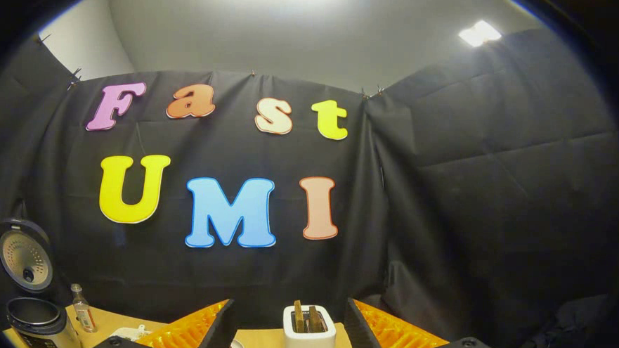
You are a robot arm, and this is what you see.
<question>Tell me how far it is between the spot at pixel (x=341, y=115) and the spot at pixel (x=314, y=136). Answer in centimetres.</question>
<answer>Straight line: 23.0 cm.</answer>
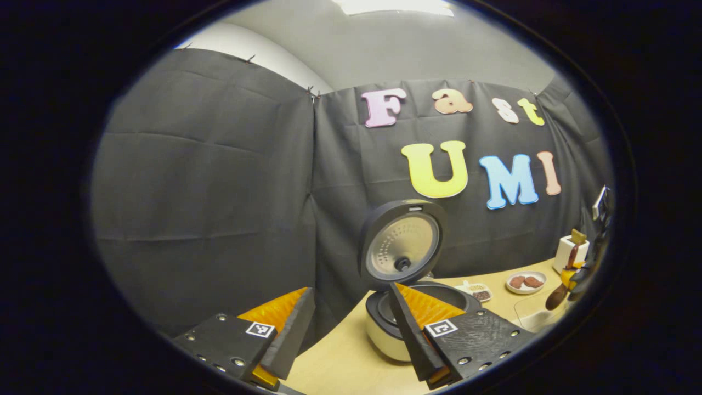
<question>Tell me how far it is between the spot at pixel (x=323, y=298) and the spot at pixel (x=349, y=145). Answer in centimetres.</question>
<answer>Straight line: 112.1 cm.</answer>
